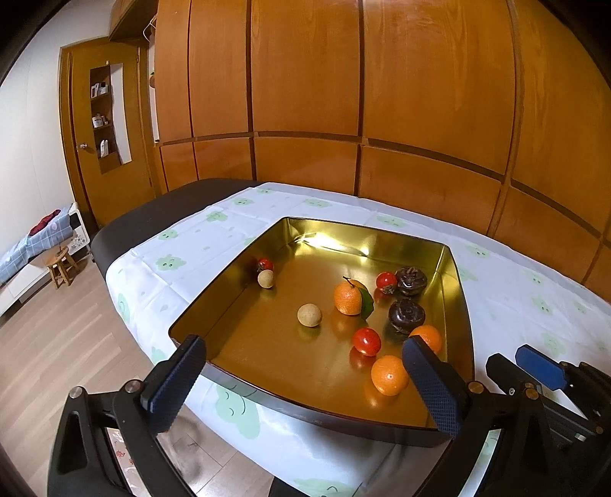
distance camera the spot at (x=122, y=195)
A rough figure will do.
181 centimetres.
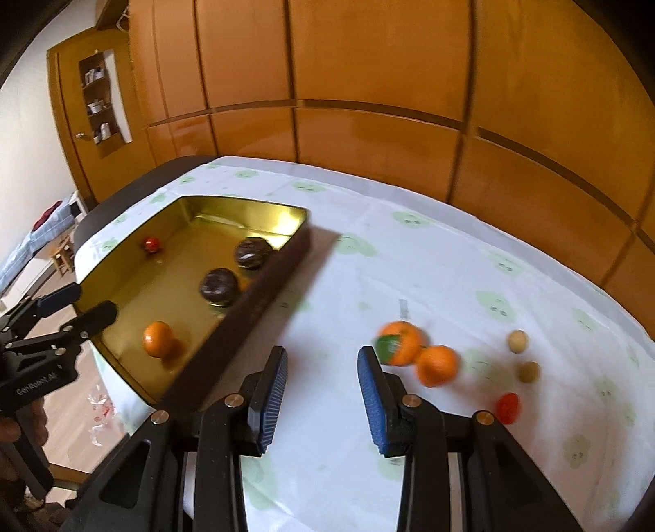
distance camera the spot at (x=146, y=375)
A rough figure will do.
21 centimetres.
